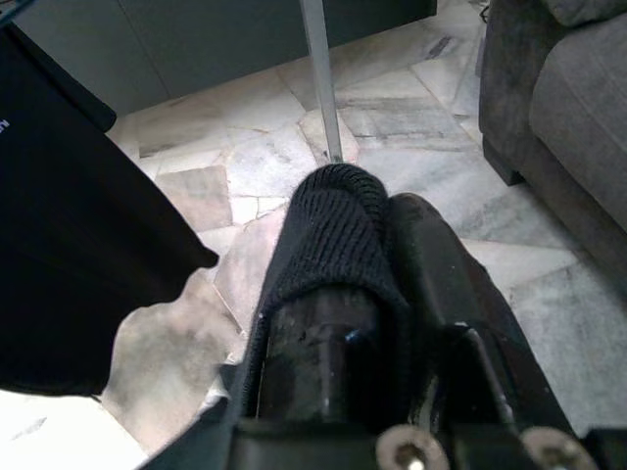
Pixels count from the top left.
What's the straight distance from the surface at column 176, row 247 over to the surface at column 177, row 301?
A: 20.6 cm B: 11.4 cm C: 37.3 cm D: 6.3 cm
A: 20.6 cm
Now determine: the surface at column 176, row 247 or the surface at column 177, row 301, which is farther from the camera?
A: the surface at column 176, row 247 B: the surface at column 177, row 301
B: the surface at column 177, row 301
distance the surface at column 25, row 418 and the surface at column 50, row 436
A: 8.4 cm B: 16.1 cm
A: 8.4 cm
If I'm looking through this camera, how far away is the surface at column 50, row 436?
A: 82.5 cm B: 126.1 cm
A: 82.5 cm
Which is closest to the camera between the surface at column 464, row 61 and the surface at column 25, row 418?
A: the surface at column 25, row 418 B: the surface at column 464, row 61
A: the surface at column 25, row 418
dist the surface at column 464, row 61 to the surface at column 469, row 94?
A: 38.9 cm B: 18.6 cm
B: 18.6 cm
